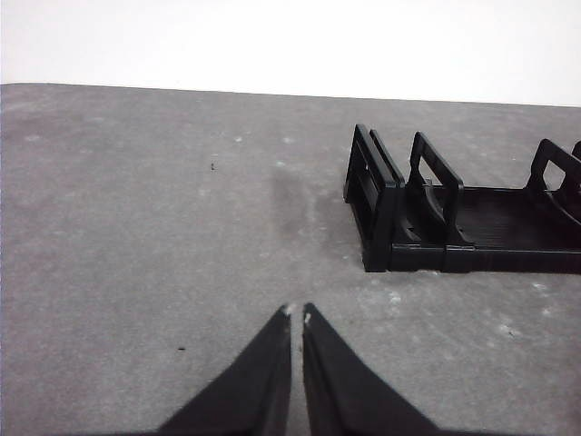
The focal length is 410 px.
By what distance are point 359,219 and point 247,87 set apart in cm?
41.9

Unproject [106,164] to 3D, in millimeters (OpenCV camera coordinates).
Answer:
(-204, -57, 443)

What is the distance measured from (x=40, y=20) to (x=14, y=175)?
350 millimetres

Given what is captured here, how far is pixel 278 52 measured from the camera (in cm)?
67.9

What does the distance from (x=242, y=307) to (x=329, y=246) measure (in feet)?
0.328

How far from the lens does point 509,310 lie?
30.2cm

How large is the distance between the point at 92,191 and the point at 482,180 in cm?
42.1

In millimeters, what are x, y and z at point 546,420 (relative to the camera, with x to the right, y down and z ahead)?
(139, 112, 229)

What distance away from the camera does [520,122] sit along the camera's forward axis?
677 mm

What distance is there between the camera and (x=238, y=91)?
705 mm

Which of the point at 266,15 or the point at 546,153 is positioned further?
the point at 266,15

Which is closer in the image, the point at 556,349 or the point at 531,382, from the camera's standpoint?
the point at 531,382

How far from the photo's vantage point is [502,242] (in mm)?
368

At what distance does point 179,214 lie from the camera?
14.72 inches

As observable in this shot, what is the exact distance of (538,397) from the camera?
0.241 metres

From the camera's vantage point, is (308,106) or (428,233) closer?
(428,233)

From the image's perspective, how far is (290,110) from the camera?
64.5 cm
